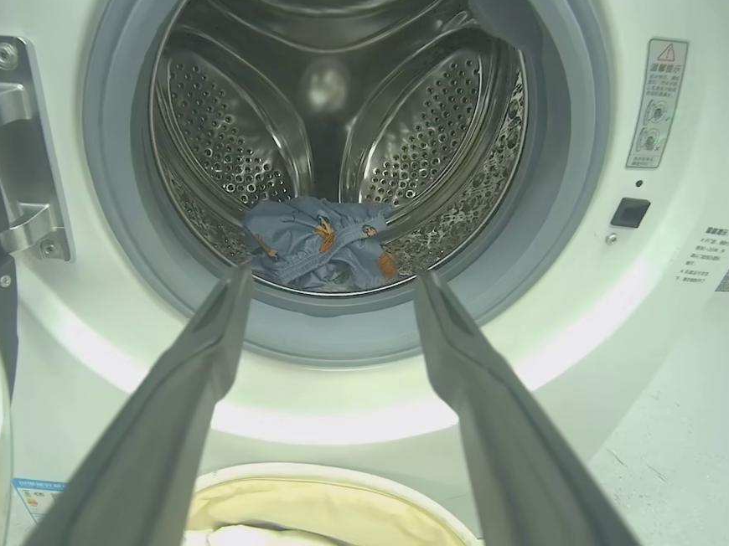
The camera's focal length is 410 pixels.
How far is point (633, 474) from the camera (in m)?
0.635
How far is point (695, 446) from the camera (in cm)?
68.8
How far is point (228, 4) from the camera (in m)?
0.498
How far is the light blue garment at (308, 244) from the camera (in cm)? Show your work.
Physical size ≈ 14.6 cm
Edge pixels: (250, 244), (380, 244)
Apparent size = 380 − 250 = 130 px
Depth = focal length × physical size / apparent size = 410 × 14.6 / 130 = 46.0 cm
